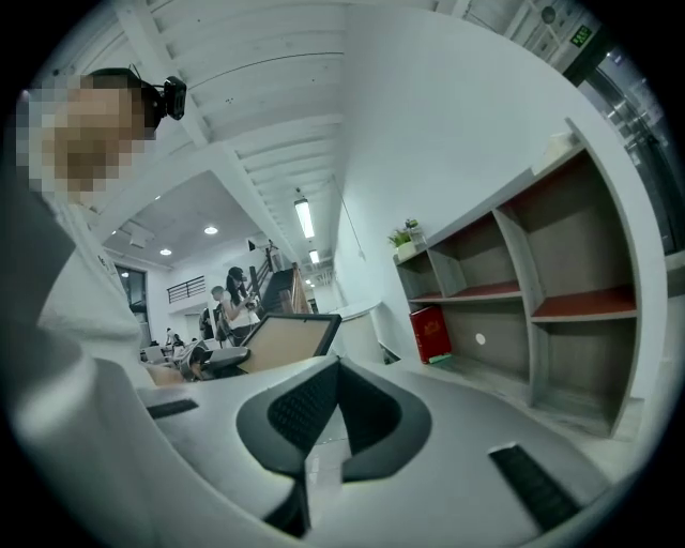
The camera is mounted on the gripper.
<question>Depth order question: does pixel (241, 202) come after pixel (437, 328) going away from the camera?
A) No
B) Yes</question>
<answer>B) Yes</answer>
<question>How far does pixel (453, 166) lie from the point of view of this shot?
A) 0.3 m
B) 0.4 m</question>
<answer>B) 0.4 m</answer>
<question>camera to pixel (303, 191) distance pls
A) 3.4 m
B) 2.3 m</question>
<answer>B) 2.3 m</answer>
<question>Pixel (284, 226) vs pixel (307, 221), which is nearer the lens?
A) pixel (284, 226)
B) pixel (307, 221)</question>
<answer>B) pixel (307, 221)</answer>
<question>How far does pixel (348, 185) lie from the point of view of this shot?
A) 0.4 m
B) 1.6 m
C) 0.8 m</question>
<answer>B) 1.6 m</answer>
<question>Please estimate how far pixel (303, 191) lies from pixel (284, 226).
A) 0.2 m
B) 0.1 m
C) 0.5 m
D) 1.0 m</question>
<answer>D) 1.0 m</answer>
